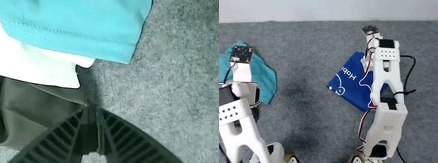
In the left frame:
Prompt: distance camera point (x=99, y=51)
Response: Approximately 23.6 centimetres

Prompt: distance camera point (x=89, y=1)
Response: Approximately 21.1 centimetres

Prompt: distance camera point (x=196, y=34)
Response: Approximately 24.6 centimetres

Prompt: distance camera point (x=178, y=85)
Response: Approximately 25.2 centimetres

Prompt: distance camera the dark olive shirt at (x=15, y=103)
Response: Approximately 23.5 centimetres

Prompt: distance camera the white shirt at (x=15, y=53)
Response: Approximately 22.0 centimetres

